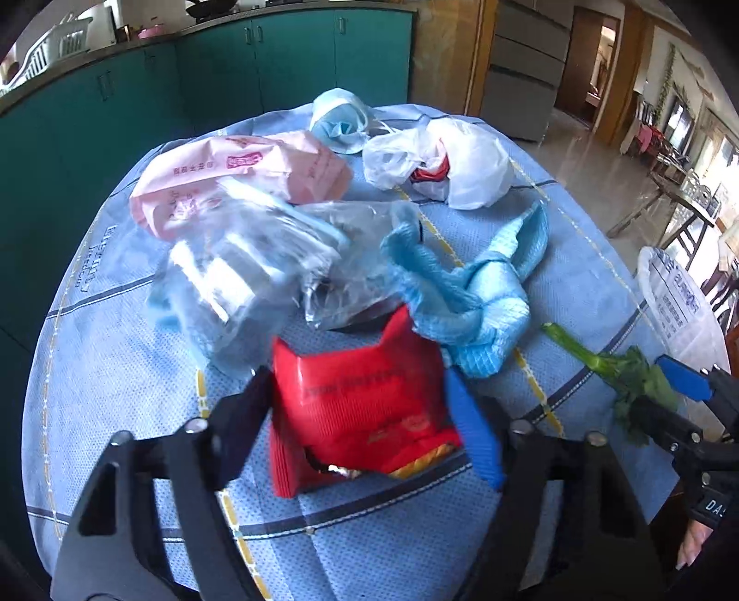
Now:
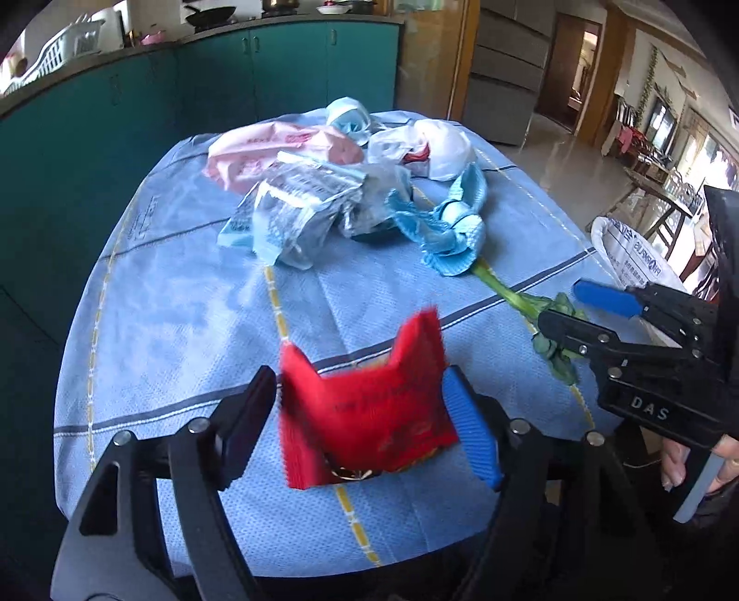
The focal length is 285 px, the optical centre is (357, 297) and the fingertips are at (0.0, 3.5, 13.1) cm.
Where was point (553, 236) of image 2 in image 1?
[603, 290]
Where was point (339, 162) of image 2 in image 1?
[304, 197]
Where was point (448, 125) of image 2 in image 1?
[474, 127]
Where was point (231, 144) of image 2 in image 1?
[155, 177]
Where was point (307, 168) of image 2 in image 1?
[255, 210]
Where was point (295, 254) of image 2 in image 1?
[234, 357]
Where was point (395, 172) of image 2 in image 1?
[391, 216]
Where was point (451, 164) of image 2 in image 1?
[481, 188]
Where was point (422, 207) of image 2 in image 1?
[436, 254]
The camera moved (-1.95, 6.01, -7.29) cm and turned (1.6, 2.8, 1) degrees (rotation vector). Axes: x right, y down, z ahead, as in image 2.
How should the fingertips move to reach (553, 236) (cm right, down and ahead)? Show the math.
In image 1: (603, 290)
Lens distortion: too large to triangulate
Estimated depth ≈ 24.1 cm
Right of the camera ≈ 20.4 cm
Down from the camera ≈ -6.3 cm
Offset = (right, down, depth) − fingertips = (20.4, -6.3, 24.1) − (0.0, 3.5, 13.1) = (20.4, -9.8, 11.0) cm
Between the fingers? no
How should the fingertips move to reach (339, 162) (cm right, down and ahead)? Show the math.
In image 1: (304, 197)
Lens distortion: small
Corrected for the turn = (304, 197) rotated by (-1.6, -2.8, -1) degrees = (288, 206)
Disparity in x = 288 − 339 = -51 px
Pixels from centre = 288 − 357 = -69 px
Depth = (focal length × move right − pixels from centre × move ahead) / disparity = (285 × (-1.95) − (-69) × (-7.29)) / (-51) = (-555.75 − 503.01) / (-51) = -1058.76 / (-51) = 20.8 cm
Right of the camera ≈ -1.5 cm
Down from the camera ≈ -10.7 cm
Offset = (right, down, depth) − fingertips = (-1.5, -10.7, 20.8) − (0.0, 3.5, 13.1) = (-1.5, -14.2, 7.7) cm
Between the fingers? no
